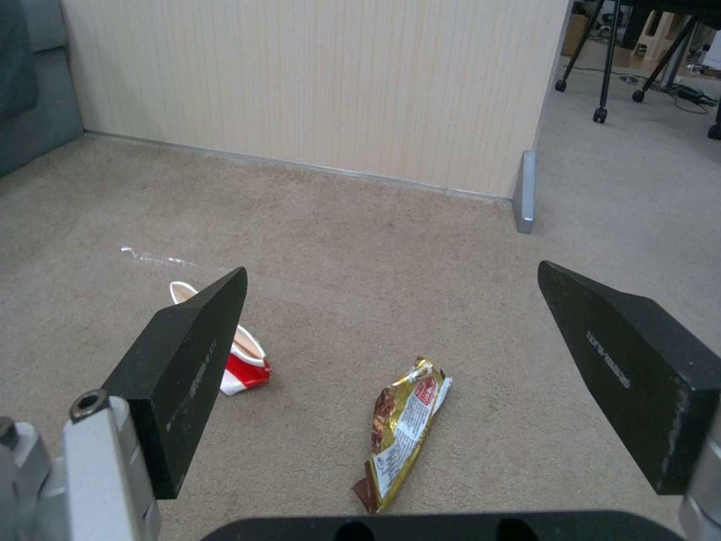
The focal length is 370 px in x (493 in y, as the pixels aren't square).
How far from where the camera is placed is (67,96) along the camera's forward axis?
1.008m

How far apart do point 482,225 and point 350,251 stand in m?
0.351

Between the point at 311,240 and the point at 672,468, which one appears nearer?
the point at 672,468

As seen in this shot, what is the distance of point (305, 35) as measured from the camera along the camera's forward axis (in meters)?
0.913

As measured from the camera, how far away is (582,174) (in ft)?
3.958

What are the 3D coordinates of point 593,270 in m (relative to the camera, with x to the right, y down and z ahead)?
(0.516, -0.002, 0.812)

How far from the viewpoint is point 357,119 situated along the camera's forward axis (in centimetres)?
97.9

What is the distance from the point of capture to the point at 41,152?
95.1 cm

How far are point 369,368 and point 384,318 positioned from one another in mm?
99

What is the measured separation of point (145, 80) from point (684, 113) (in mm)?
2574

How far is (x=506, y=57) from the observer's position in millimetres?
875

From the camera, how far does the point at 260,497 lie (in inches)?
16.27

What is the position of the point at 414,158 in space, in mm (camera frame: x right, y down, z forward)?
(143, -232, 1003)

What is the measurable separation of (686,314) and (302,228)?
31.59 inches

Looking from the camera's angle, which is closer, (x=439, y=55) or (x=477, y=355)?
(x=477, y=355)

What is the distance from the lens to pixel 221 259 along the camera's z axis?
717 millimetres

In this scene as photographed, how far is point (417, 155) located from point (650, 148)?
1.157m

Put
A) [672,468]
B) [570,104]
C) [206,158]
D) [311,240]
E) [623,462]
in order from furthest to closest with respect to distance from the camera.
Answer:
1. [570,104]
2. [206,158]
3. [311,240]
4. [623,462]
5. [672,468]

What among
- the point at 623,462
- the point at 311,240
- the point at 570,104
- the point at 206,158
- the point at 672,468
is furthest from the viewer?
the point at 570,104

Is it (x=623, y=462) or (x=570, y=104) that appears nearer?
(x=623, y=462)

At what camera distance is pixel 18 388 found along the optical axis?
481 mm

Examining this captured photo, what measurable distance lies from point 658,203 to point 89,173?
1594 mm

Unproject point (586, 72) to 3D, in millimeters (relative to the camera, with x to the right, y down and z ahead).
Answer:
(1596, -1059, 2580)
